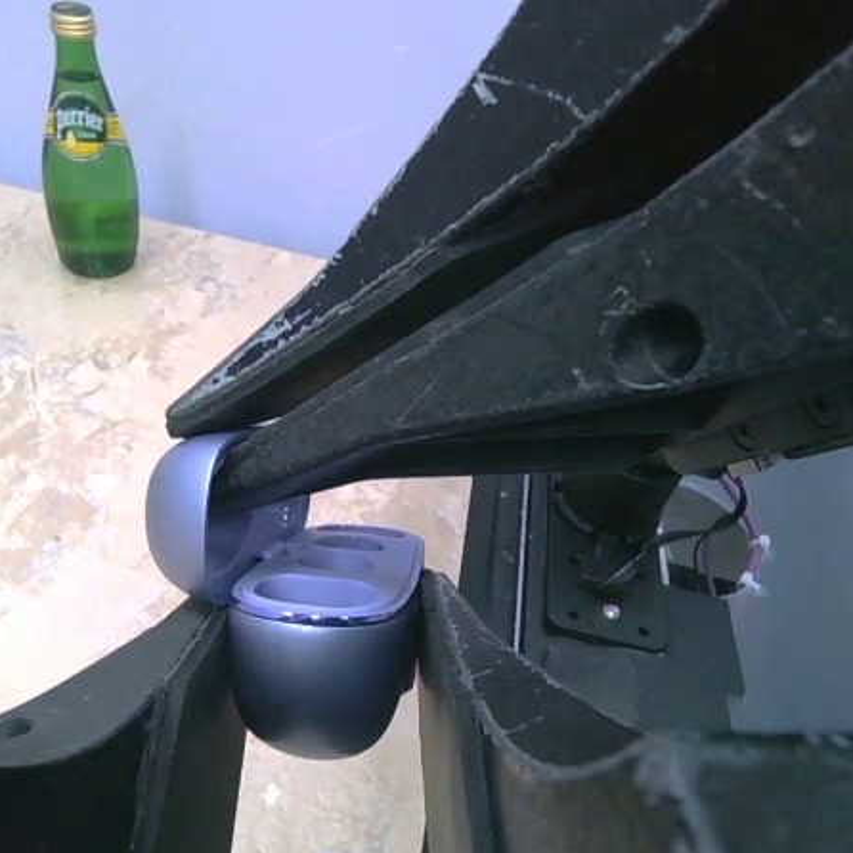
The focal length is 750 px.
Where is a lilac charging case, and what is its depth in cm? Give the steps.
Position in the image: (318, 601)
Edge pixels: (146, 516), (409, 682)
Span in pixels = √((409 - 146)² + (682 - 516)²) = 311 px
Actual span ≈ 4.8 cm
Depth = focal length · actual span / span in pixels = 750 · 4.8 / 311 = 11.6 cm
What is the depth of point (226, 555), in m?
0.12
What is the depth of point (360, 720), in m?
0.11
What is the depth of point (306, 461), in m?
0.10
